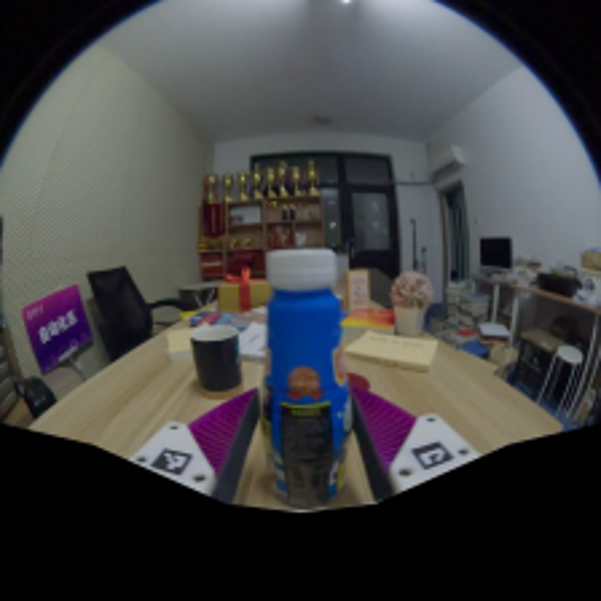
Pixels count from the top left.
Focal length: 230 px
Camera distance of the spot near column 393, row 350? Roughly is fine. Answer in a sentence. It's 0.5 m away.
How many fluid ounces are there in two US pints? 32 fluid ounces
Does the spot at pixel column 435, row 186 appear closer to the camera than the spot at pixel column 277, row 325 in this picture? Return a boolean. false
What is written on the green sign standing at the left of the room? The sign at the left is purple, not green, and its white writing is too blurry to read with certainty.
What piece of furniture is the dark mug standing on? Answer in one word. Table
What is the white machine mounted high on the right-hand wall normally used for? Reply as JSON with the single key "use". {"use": "cooling or heating the air in a room"}
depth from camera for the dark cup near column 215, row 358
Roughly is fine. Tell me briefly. About 0.3 m.
